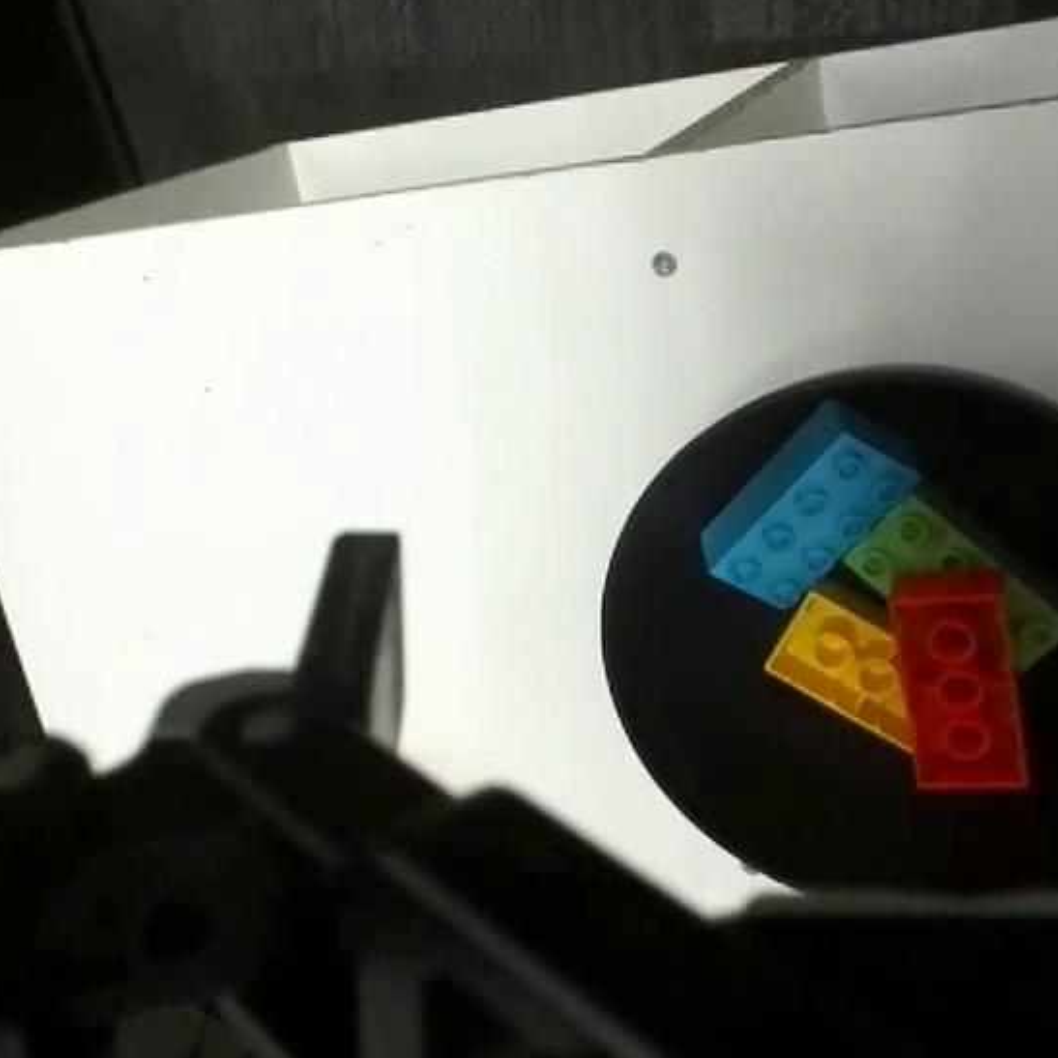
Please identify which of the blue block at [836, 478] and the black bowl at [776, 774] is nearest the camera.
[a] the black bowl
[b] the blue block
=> b
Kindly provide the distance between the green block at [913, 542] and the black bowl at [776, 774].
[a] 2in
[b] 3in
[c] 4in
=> c
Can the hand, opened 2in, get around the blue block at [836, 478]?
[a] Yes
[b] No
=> a
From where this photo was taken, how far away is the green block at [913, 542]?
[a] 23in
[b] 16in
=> b
